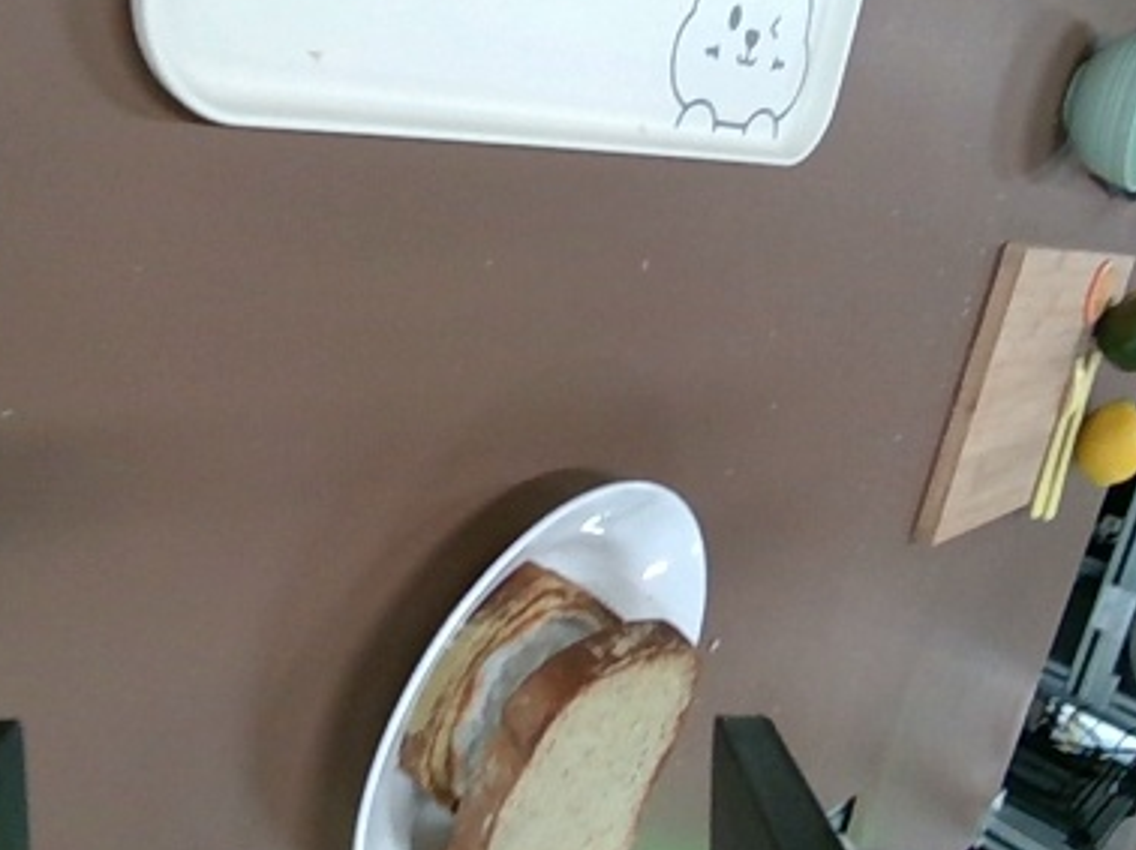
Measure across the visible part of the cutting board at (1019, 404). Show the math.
Physical span ≈ 24.0 cm
Endpoints: (978, 528), (1070, 252)
Span in pixels = sqrt((1070 - 978)^2 + (528 - 252)^2) = 291 px
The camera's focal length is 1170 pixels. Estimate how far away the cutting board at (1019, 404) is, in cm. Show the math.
Depth = focal length * physical span / span in pixels = 1170 * 24.0 / 291 = 96.5 cm
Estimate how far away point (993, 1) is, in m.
0.70
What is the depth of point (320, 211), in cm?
36.0
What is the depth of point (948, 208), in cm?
74.5
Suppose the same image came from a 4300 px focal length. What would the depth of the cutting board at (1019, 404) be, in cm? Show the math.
Depth = focal length * physical span / span in pixels = 4300 * 24.0 / 291 = 354.6 cm
